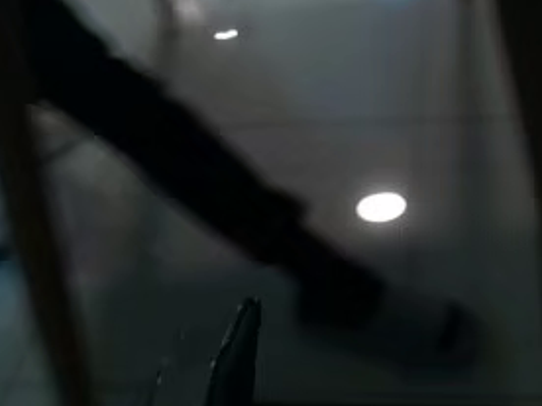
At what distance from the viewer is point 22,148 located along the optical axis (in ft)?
2.294

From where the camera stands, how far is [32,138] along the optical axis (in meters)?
0.705

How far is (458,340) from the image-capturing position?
98.8 cm

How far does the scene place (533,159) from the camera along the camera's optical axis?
0.645 m

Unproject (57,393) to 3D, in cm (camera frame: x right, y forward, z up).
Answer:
(-21.6, 84.5, -19.6)

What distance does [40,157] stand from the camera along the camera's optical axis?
71.5 cm

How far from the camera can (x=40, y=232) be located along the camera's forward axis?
2.441ft

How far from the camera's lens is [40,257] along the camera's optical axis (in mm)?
758

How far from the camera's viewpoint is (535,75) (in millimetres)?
583

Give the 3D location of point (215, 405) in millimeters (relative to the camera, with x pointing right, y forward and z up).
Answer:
(-5, 81, -20)

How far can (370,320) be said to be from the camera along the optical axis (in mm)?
1024
